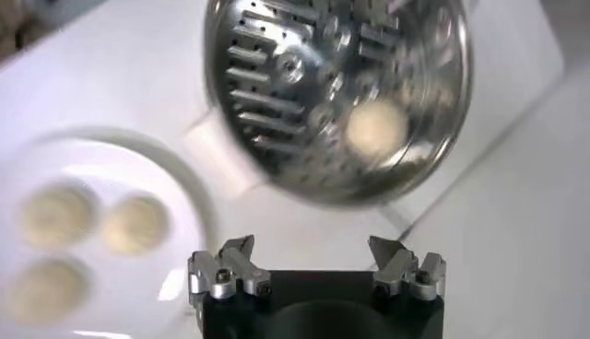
Am I right that the baozi is wider than 0.2 m? -> No.
Quick one: depth of the baozi in m? -> 0.348 m.
Q: distance between the steamer located at [277, 83] and the baozi located at [373, 130] in m? -> 0.124 m.
The steamer is how far from the camera in m? -> 0.348 m.
